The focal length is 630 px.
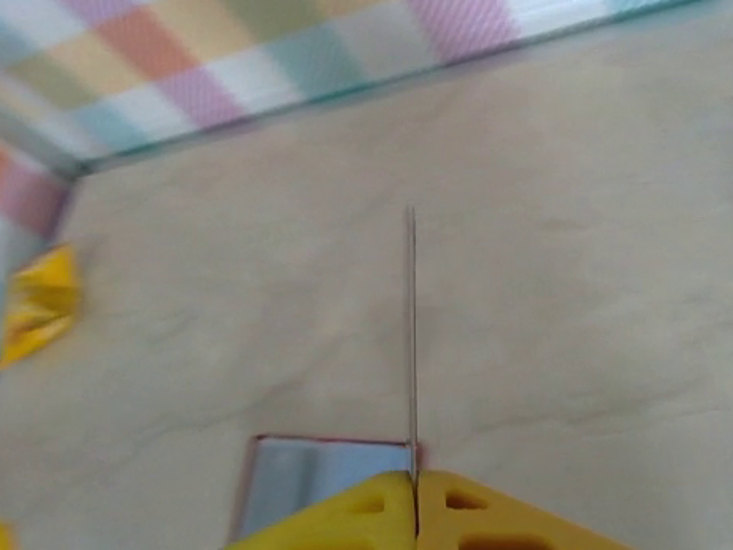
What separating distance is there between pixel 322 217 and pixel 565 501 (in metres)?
0.350

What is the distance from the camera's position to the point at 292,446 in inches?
20.14

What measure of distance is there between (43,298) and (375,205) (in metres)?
0.416

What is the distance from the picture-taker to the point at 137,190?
0.826 meters

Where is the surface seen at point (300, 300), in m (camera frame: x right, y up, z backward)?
(-0.060, -0.023, -0.583)

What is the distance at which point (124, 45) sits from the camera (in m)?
0.722

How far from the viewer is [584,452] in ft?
1.280

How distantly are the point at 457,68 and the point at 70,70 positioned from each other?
0.480 m

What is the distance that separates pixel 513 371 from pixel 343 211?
0.247m

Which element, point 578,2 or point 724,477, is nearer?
point 724,477

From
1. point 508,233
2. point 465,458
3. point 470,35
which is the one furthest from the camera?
point 470,35

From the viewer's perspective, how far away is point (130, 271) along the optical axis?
74.7 cm

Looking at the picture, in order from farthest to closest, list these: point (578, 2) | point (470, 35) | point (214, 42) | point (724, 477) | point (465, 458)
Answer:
point (214, 42)
point (470, 35)
point (578, 2)
point (465, 458)
point (724, 477)

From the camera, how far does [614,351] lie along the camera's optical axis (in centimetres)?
40.8

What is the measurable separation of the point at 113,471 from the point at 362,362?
0.282 metres

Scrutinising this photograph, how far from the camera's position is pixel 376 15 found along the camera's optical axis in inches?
24.01

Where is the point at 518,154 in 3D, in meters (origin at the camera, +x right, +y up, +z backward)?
(0.131, 0.104, -0.528)

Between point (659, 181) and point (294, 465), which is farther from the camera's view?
point (294, 465)

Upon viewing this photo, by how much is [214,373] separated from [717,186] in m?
0.454

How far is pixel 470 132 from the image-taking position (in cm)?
56.8

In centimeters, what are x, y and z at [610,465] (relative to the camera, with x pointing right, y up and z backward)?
(15.2, -11.9, -37.9)

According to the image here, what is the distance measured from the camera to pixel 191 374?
2.013 ft

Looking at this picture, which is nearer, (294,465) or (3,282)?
(294,465)
